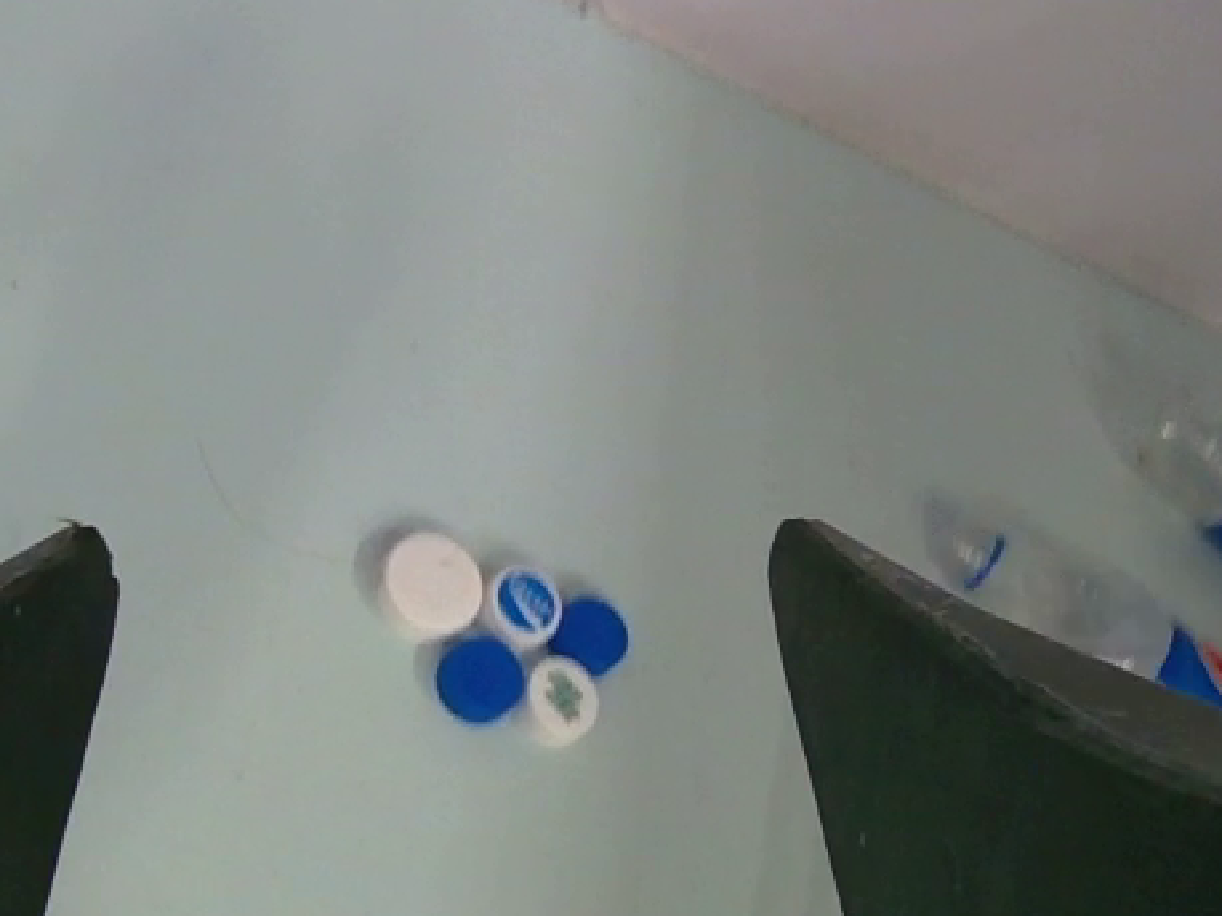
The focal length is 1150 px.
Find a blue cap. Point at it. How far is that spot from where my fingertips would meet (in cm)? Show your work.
Where the fingertips would meet: pixel (431, 546), depth: about 14.9 cm
Blue cap: pixel (477, 675), depth: about 41.1 cm
Forward = object depth - fingertip depth = 41.1 - 14.9 = 26.2 cm
Right of the fingertips: about 1.2 cm
Down from the fingertips: about 7.7 cm
Straight-line distance = sqrt(forward^2 + right^2 + down^2) = sqrt(26.2^2 + 1.2^2 + 7.7^2) = 27.3 cm
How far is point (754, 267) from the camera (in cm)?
61.3
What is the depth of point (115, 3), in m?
0.533
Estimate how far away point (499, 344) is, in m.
0.510
